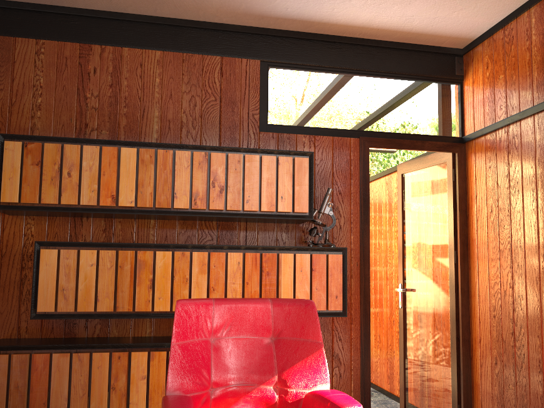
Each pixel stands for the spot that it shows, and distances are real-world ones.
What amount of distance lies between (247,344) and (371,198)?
3.34 metres

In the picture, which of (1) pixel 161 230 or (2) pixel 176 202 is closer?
(2) pixel 176 202

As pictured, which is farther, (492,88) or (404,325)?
(404,325)

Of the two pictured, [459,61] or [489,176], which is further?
[459,61]

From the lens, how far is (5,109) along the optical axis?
316 centimetres

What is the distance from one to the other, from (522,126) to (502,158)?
0.79ft

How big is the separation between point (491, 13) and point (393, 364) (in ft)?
9.48

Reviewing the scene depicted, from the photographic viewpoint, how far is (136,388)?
2.82 meters

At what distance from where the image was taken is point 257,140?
3.42 m

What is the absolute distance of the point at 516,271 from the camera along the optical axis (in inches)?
122

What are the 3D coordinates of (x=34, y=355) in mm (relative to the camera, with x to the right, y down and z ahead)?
(-1166, 744, 2745)

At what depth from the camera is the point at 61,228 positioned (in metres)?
3.14

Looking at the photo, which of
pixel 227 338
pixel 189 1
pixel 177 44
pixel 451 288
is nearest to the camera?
pixel 227 338

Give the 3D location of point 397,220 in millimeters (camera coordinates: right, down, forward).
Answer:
(1074, 145, 4721)

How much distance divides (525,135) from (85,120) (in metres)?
2.50

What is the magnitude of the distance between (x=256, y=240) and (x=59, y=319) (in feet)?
3.88

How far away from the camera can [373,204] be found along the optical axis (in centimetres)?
527

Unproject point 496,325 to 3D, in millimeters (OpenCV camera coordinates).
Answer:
(1336, 725, 3273)

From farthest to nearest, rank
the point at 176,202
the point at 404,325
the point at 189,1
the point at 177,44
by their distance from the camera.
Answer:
the point at 404,325
the point at 177,44
the point at 189,1
the point at 176,202

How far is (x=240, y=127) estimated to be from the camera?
341 centimetres

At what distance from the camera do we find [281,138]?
3453 mm

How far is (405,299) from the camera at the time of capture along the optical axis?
416 cm

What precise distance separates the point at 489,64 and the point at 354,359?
79.4 inches
